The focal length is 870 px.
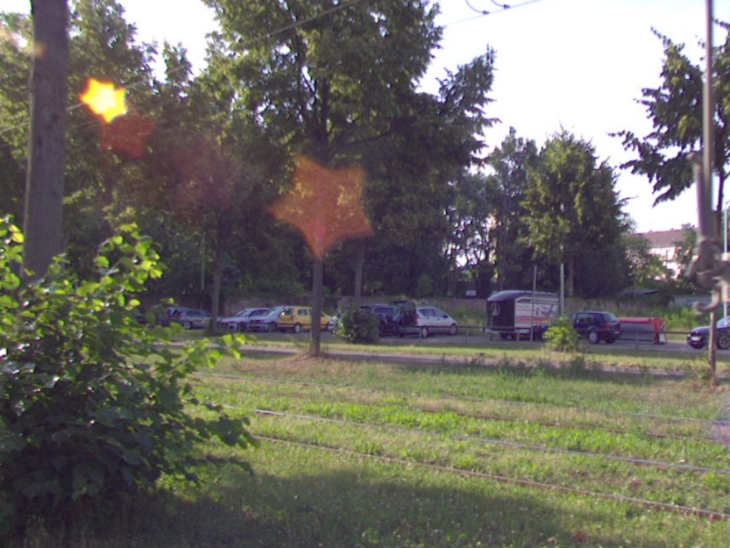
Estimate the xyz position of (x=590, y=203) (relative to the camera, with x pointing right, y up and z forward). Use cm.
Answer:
(716, 216, 2724)

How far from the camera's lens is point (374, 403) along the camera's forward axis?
12.8 meters

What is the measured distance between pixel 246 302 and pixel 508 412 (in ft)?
189

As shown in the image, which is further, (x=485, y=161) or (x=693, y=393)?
(x=485, y=161)

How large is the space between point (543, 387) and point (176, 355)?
9.97 m

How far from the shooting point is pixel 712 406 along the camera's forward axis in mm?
11918

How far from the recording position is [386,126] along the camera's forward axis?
2173 centimetres

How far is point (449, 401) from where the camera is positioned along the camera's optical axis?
1315 centimetres

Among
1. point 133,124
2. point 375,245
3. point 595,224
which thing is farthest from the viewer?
point 375,245

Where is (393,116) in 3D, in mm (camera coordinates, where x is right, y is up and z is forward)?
(734, 3669, 21014)

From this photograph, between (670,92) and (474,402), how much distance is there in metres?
5.69

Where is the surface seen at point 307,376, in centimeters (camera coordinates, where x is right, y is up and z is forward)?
(-115, -204, 1800)

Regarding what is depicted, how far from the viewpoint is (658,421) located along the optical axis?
34.7ft

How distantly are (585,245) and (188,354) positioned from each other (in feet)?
77.7

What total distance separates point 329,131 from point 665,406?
425 inches

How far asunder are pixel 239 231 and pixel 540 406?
1158 inches

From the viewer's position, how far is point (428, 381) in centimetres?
1533

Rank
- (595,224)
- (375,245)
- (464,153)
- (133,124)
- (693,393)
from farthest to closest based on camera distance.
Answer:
1. (375,245)
2. (133,124)
3. (595,224)
4. (464,153)
5. (693,393)

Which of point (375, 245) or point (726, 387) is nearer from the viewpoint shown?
point (726, 387)

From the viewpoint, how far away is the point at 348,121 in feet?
64.7

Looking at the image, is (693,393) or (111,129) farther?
(111,129)

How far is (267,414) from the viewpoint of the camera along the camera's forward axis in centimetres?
1190

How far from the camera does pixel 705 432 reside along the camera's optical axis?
9.34 m
